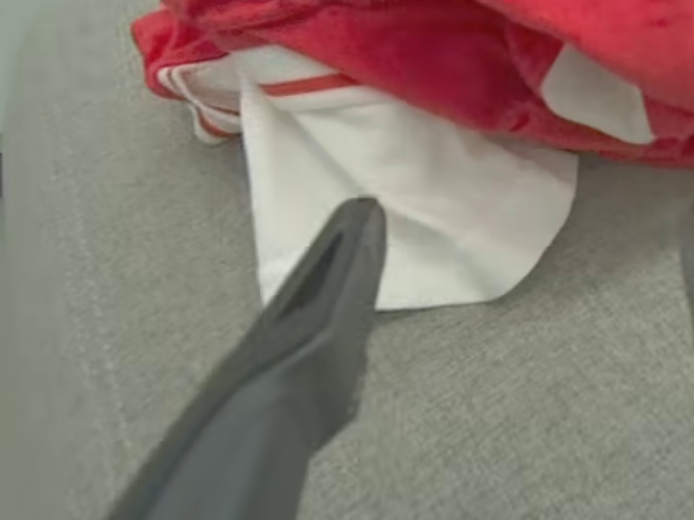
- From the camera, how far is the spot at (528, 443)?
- The depth is 0.168 m.
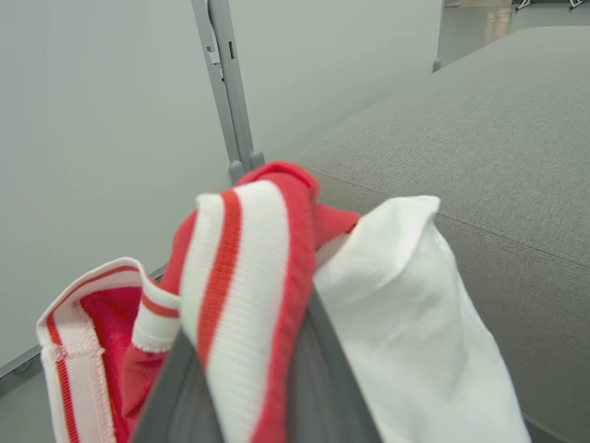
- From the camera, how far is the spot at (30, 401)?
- The depth is 0.621 m.
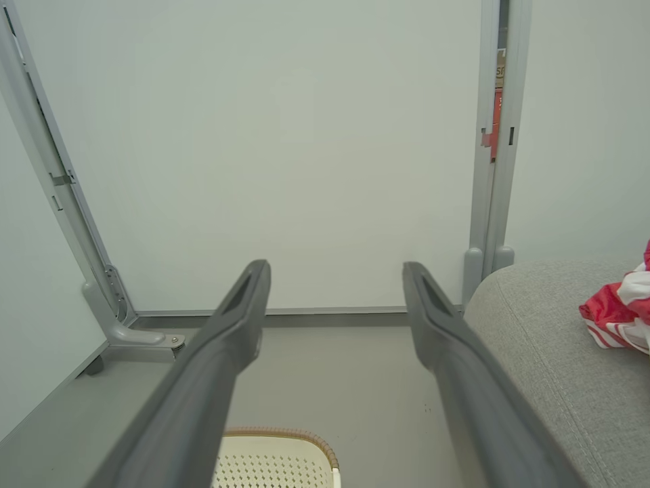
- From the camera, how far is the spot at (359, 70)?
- The depth is 0.658 m.
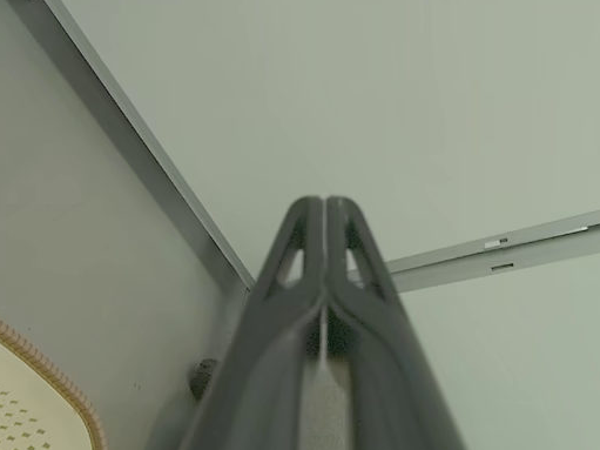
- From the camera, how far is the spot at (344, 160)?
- The depth is 0.818 m.
